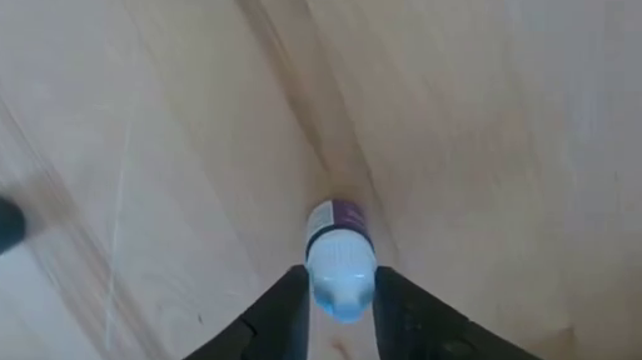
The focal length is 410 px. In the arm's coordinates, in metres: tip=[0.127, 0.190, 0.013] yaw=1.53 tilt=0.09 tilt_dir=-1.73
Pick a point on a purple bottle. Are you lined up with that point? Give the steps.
Purple bottle: pixel (339, 251)
Going straight down, the gripper lands at: (343, 285)
Offset right in the image ≈ -0.002 m
Offset up in the image ≈ 0.013 m
Image right, in the arm's axes = (cos(yaw), sin(yaw)) = (cos(1.53), sin(1.53)) = (0.041, 0.999)
Image up, in the arm's axes = (-sin(yaw), cos(yaw)) = (-0.999, 0.041)
Move = offset right * image right + offset up * image up = -0.002 * (0.041, 0.999) + 0.013 * (-0.999, 0.041) = (-0.013, -0.001) m
New position = tip + move = (0.127, 0.190) + (-0.013, -0.001) = (0.114, 0.189) m
Distance to move = sqrt((-0.013)^2 + (-0.001)^2) = 0.013 m
Lined up (within 0.02 m)? 0.013 < 0.02, so yes
